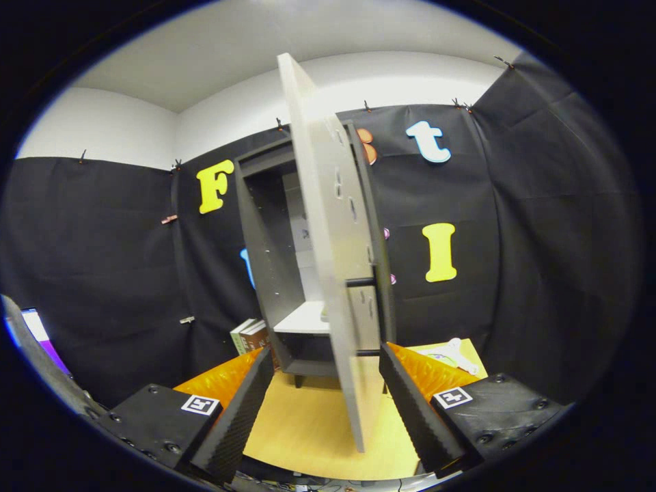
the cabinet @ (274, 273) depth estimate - 691mm
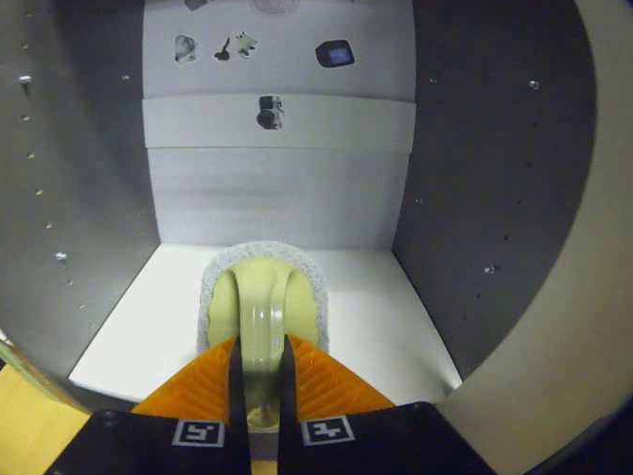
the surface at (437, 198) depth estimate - 322mm
